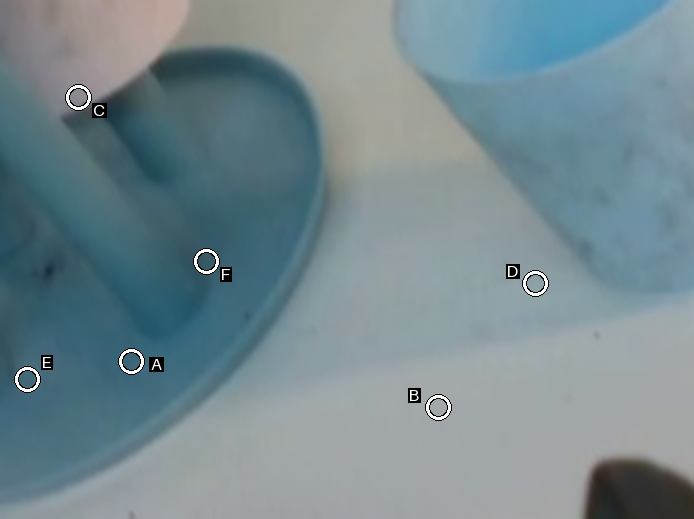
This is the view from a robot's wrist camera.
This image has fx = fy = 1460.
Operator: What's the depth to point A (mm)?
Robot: 448
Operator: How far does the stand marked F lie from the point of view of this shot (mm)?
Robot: 460
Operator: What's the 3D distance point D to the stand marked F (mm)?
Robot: 113
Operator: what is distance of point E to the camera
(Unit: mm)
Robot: 464
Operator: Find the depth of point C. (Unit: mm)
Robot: 437
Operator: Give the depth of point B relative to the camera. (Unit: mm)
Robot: 384
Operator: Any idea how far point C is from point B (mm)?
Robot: 145
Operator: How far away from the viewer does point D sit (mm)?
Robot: 396
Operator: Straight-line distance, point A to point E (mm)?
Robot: 40
